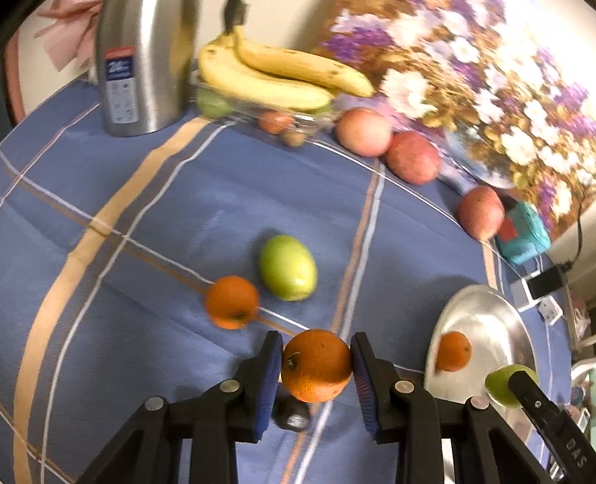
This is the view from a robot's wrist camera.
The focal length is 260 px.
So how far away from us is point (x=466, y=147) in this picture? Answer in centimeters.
31.4
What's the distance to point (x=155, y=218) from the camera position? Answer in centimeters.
19.6
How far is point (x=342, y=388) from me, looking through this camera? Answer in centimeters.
10.2
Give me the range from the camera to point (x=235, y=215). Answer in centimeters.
21.9
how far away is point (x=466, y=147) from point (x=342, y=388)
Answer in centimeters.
38.8
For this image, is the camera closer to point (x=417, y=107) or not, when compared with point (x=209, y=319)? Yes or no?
no
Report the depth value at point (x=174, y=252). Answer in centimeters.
18.6
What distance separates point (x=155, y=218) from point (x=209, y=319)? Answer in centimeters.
10.1
